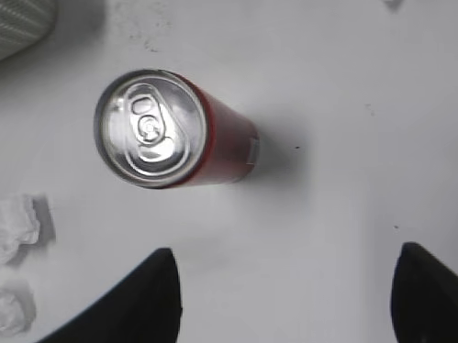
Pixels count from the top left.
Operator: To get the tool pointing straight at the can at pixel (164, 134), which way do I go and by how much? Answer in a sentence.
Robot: To line the gripper up with the can at pixel (164, 134), it should move 5.4 cm left and 1.1 cm up.
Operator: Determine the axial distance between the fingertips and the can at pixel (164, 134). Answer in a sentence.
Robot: In the gripper's forward direction, the gap from the tips to the can at pixel (164, 134) measures 9.8 cm.
